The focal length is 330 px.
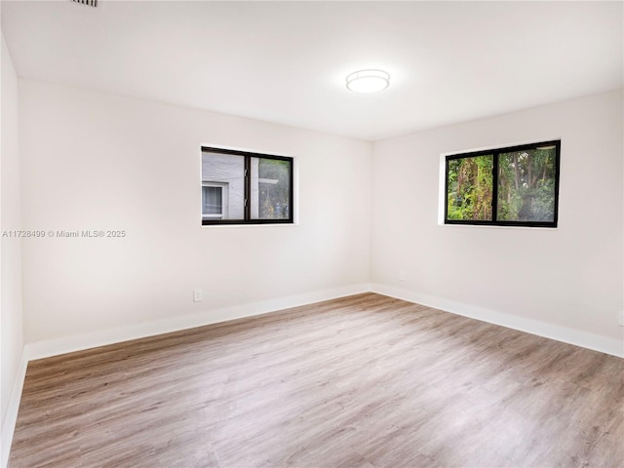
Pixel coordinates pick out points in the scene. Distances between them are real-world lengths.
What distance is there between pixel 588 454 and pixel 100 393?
296 cm

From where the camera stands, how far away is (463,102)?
3287mm

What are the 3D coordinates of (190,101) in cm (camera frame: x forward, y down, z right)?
(330, -132, -121)

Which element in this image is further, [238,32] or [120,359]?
[120,359]

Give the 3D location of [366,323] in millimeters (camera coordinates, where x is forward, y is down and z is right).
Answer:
(3756, 1012, 614)

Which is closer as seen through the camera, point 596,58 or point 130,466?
point 130,466

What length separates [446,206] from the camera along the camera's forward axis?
4.39m

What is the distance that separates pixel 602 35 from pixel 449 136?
82.6 inches

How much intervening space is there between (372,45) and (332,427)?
2405 mm

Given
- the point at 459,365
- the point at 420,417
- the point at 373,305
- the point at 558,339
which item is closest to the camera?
the point at 420,417

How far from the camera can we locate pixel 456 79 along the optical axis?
8.94 ft

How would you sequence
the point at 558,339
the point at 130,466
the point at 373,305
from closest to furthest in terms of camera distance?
the point at 130,466 → the point at 558,339 → the point at 373,305

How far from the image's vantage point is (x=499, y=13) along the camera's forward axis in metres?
1.84

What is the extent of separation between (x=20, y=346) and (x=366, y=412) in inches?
104

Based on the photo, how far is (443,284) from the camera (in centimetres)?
430

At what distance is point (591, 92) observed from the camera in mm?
2994

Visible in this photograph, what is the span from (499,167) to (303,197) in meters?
2.39

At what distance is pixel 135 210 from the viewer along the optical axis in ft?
10.5

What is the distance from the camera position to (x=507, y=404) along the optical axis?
2180mm

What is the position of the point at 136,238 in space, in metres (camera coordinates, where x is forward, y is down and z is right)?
(3.23, 0.04, -1.72)

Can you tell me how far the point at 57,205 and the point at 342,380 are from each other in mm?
2805

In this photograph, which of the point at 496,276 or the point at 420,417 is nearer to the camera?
the point at 420,417

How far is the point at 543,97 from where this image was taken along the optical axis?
311 centimetres
